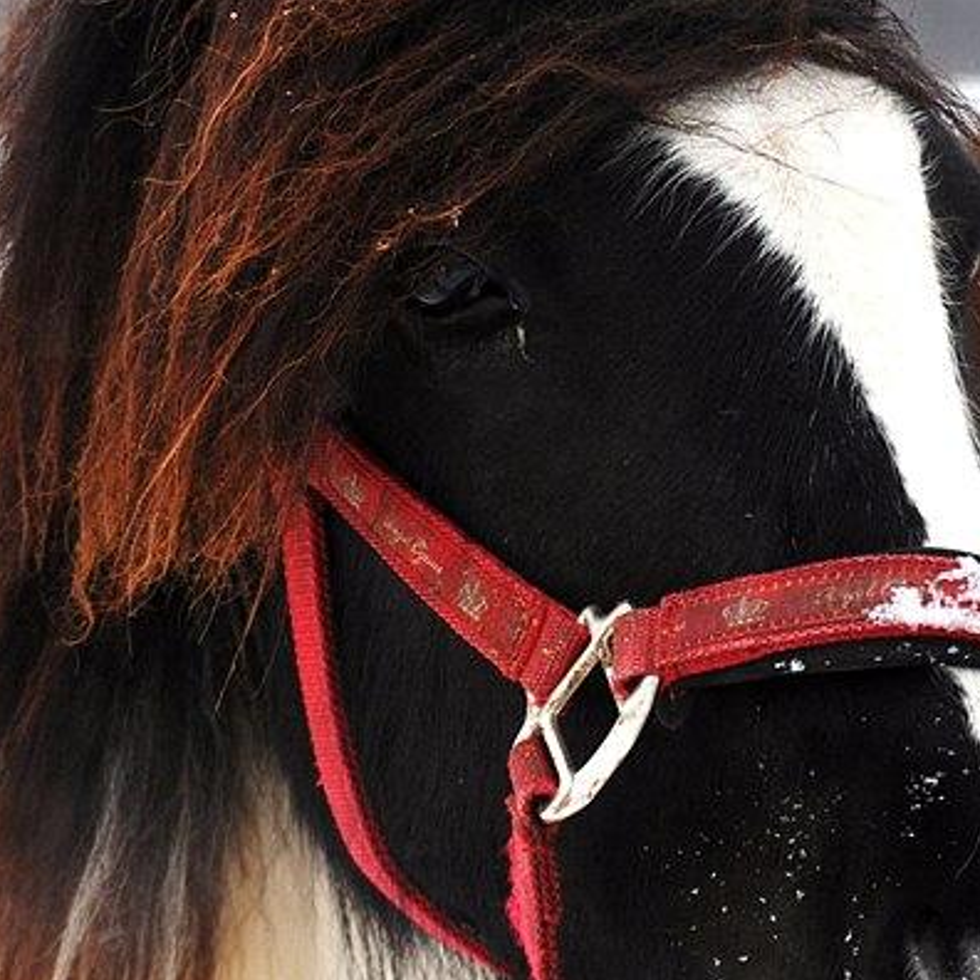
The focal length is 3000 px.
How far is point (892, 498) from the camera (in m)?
0.833
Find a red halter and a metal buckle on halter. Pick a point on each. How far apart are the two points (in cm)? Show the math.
Red halter: at (637, 676), depth ~ 83.7 cm
Metal buckle on halter: at (565, 696), depth ~ 84.8 cm
Difference across the image ~ 2.1 cm
Depth difference = 84.8 - 83.7 = 1.1 cm
Straight-line distance = sqrt(difference across the image**2 + depth difference**2) = sqrt(2.1**2 + 1.1**2) = 2.4 cm
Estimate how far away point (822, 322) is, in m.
0.845
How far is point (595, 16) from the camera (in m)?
0.874
